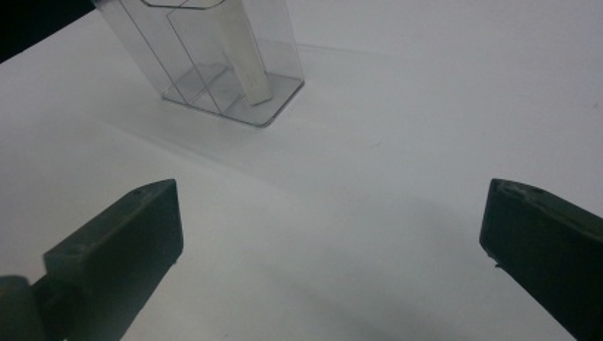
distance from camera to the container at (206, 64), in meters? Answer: It's about 0.196 meters away.
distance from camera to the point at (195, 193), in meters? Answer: It's about 0.197 meters away.
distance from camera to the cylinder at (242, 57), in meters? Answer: It's about 0.189 meters away.
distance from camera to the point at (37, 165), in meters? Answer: It's about 0.260 meters away.
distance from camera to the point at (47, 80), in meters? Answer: It's about 0.380 meters away.
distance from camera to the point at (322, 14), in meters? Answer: It's about 0.328 meters away.
